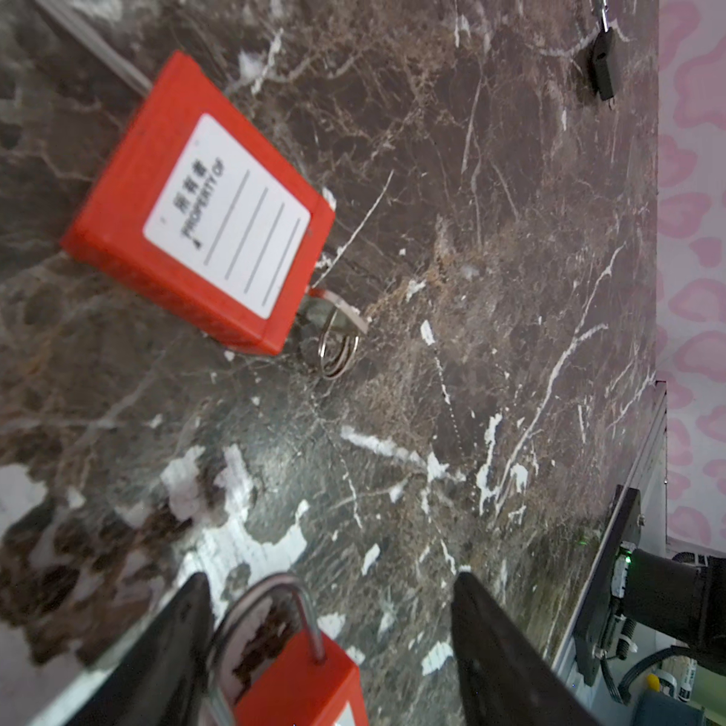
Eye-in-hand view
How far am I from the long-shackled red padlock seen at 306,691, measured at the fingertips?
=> About 32 mm straight-line.
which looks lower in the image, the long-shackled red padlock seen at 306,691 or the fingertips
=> The long-shackled red padlock seen at 306,691 is lower in the image.
